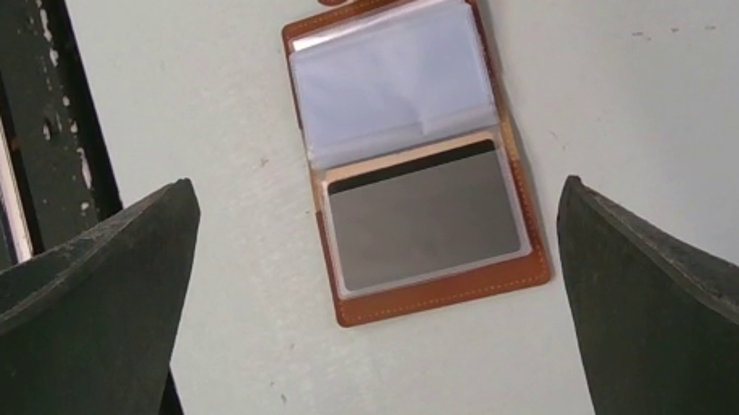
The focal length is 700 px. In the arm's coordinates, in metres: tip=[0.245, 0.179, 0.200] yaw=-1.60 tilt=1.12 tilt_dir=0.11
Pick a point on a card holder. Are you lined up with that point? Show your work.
Card holder: pixel (425, 209)
Spot straight below the gripper: (481, 235)
Error right in the picture ~ -0.025 m
Error up in the picture ~ 0.012 m
Picture right, in the arm's axes = (cos(yaw), sin(yaw)) = (cos(-1.60), sin(-1.60)) = (-0.029, -1.000)
Picture up, in the arm's axes = (-sin(yaw), cos(yaw)) = (1.000, -0.029)
Move = error right * picture right + error up * picture up = -0.025 * (-0.029, -1.000) + 0.012 * (1.000, -0.029) = (0.013, 0.025) m
New position = tip + move = (0.245, 0.179) + (0.013, 0.025) = (0.258, 0.204) m
Distance to move = sqrt(0.013**2 + 0.025**2) = 0.028 m
Lined up (within 0.02 m)? 0.028 >= 0.02, so no
